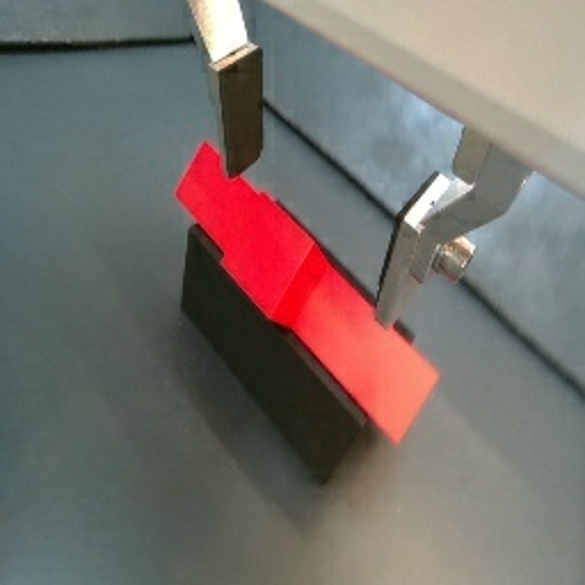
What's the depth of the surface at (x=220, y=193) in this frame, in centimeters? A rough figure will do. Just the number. 20
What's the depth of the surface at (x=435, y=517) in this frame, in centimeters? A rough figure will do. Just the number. 20
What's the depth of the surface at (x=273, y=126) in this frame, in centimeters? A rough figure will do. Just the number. 41
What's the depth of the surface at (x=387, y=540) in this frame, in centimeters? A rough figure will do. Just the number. 19
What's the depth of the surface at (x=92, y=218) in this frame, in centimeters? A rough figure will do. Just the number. 25
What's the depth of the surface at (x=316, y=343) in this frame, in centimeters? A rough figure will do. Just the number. 17
